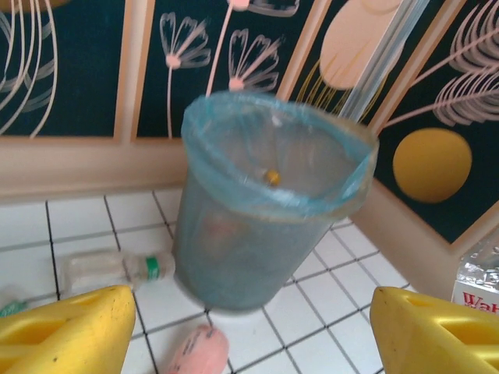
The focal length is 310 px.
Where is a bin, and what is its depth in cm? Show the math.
Pixel: (279, 169)
Edges: (267, 301), (282, 102)
Span in pixels = √((282 − 267)² + (301 − 102)²) = 200 px
True span ≈ 33.6 cm
Depth = focal length × true span / span in pixels = 310 × 33.6 / 200 = 52.1 cm
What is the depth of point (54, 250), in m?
0.50
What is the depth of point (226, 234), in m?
0.39
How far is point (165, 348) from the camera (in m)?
0.44
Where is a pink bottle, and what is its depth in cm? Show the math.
Pixel: (203, 354)
Edges: (177, 349), (228, 349)
Span in pixels = 228 − 177 = 51 px
True span ≈ 6.7 cm
Depth = focal length × true span / span in pixels = 310 × 6.7 / 51 = 40.7 cm
